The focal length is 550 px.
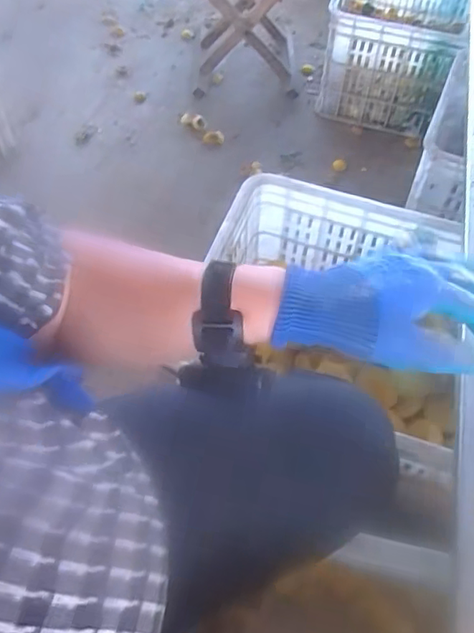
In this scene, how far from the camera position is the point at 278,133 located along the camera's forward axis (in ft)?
4.27

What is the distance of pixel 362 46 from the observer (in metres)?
1.15

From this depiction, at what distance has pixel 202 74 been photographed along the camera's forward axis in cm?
141.7

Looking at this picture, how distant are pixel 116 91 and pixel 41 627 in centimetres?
138.5

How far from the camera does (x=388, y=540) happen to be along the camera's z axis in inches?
22.28

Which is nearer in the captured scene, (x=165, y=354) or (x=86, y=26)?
(x=165, y=354)

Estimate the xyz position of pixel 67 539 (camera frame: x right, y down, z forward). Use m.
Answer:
(-0.073, 0.092, 0.255)

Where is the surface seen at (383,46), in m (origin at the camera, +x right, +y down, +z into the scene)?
(0.323, -0.602, 1.136)

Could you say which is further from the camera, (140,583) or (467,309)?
(467,309)

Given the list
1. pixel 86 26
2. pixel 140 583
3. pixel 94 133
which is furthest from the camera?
pixel 86 26

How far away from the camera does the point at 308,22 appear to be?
1.57m

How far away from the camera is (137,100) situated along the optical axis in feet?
4.55

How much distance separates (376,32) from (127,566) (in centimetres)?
117.4

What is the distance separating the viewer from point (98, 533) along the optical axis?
0.27 metres

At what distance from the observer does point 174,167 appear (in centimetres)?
129.3

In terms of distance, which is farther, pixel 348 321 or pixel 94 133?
pixel 94 133

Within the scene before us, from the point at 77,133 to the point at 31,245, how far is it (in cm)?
113.9

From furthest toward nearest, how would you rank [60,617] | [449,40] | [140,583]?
[449,40] → [140,583] → [60,617]

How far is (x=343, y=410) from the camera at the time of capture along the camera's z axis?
1.620 feet

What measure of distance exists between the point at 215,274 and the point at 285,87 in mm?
1151

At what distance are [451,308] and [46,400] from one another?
274 millimetres

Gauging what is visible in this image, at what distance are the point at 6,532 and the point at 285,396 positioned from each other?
0.30 m

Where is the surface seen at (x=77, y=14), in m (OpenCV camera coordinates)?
(-0.515, -0.981, 1.668)
